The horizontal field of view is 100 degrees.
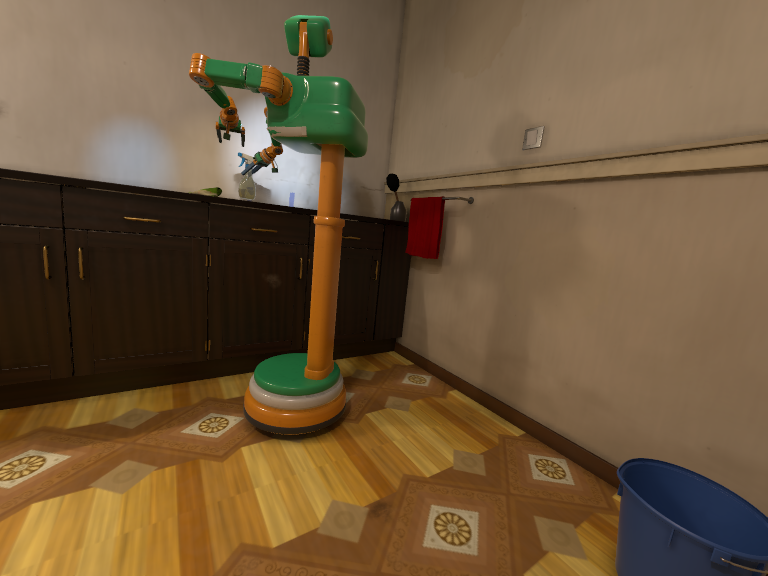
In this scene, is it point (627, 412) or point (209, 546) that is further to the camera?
point (627, 412)

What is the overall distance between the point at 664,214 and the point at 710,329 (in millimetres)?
371

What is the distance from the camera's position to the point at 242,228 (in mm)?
1492

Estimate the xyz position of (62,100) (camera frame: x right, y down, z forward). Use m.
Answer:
(-1.348, -0.786, 1.348)

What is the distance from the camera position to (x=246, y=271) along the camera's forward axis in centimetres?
154.1

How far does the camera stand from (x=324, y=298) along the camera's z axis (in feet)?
4.032

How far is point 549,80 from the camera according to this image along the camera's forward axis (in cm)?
132.5

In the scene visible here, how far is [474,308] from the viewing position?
5.450ft

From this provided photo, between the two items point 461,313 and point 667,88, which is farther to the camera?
point 461,313

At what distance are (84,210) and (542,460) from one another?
196.3 cm

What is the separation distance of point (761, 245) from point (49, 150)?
2.514 metres

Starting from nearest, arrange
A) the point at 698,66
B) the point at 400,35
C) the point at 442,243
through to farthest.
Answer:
the point at 698,66 < the point at 442,243 < the point at 400,35

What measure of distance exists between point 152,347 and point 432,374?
141.3cm

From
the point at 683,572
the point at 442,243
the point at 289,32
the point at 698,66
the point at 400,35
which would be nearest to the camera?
the point at 683,572

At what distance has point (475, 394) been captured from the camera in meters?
1.644

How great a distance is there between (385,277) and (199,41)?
4.961 feet

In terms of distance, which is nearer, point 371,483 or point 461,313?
point 371,483

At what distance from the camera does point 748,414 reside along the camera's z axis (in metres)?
0.882

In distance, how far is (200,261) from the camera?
4.666 ft

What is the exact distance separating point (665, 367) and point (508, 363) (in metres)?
0.578

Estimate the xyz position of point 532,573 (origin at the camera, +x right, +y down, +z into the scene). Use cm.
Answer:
(37.3, 71.7, 80.7)

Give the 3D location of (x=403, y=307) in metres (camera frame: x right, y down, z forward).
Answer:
(0.129, 0.129, 2.128)

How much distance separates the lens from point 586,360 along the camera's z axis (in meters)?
1.221
